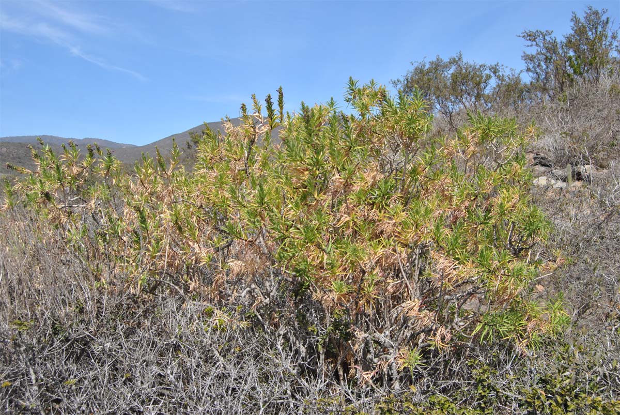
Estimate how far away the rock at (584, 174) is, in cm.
666.8
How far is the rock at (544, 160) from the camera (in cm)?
768.4
